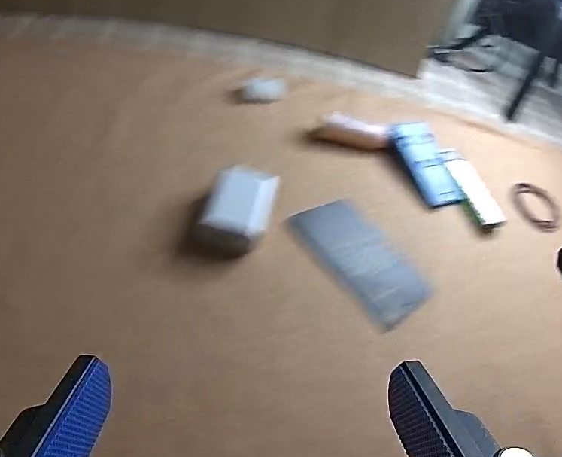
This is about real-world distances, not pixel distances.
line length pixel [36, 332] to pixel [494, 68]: 59 centimetres
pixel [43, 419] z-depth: 8 centimetres
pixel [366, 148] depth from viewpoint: 37 centimetres
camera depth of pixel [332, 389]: 24 centimetres
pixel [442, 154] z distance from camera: 37 centimetres
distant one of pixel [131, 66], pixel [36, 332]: pixel [131, 66]
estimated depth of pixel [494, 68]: 54 centimetres
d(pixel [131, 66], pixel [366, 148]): 21 centimetres
